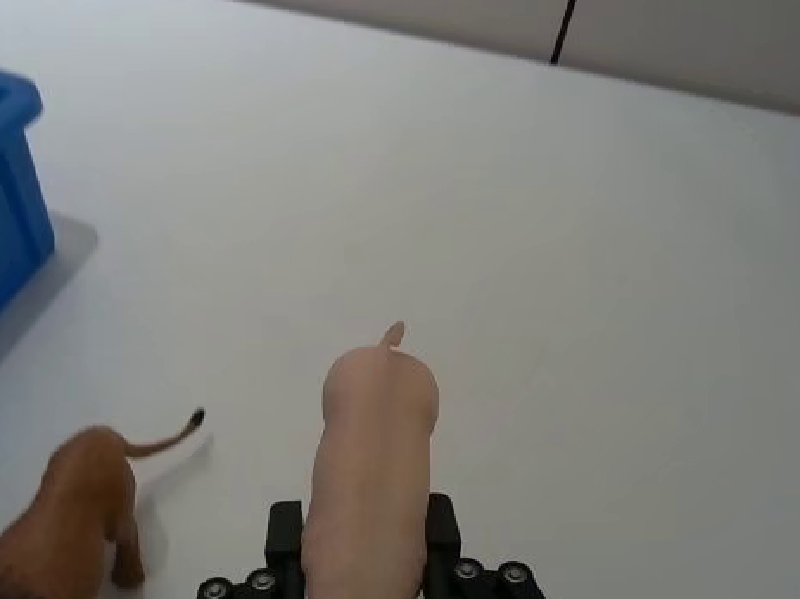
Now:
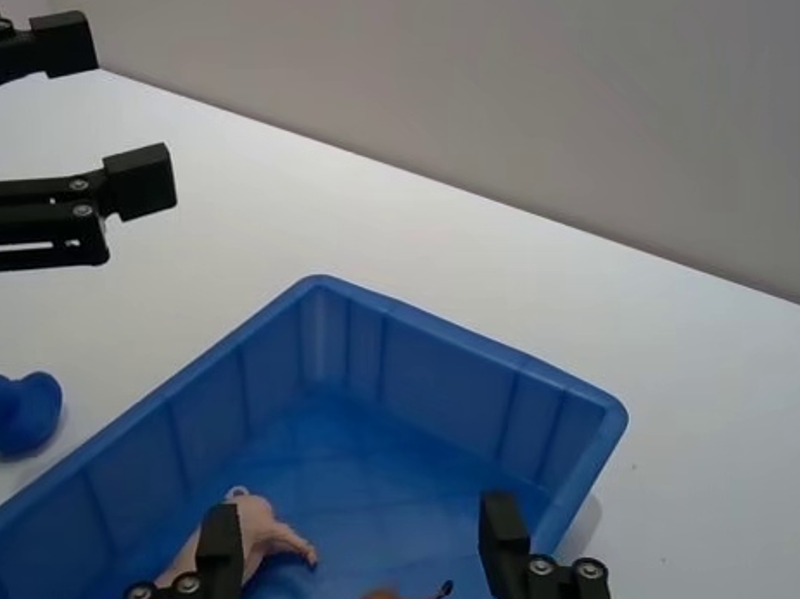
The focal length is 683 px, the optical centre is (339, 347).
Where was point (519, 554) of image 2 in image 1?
on the gripper
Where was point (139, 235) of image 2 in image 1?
out of view
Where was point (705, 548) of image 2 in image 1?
[212, 254]
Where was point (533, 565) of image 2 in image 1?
on the gripper
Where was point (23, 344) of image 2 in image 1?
out of view
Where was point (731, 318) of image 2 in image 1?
[292, 43]
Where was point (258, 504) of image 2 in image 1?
out of view
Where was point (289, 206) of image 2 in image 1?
out of view
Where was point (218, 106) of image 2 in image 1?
out of view
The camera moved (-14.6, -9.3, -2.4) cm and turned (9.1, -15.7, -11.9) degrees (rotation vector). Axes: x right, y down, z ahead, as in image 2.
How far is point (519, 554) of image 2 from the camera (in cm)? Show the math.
Match in image 1: it moves with the camera, so can't triangulate
Estimated depth: about 15.3 cm
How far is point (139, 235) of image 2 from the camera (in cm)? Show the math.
Match in image 1: out of view, so can't triangulate
Estimated depth: about 53.7 cm
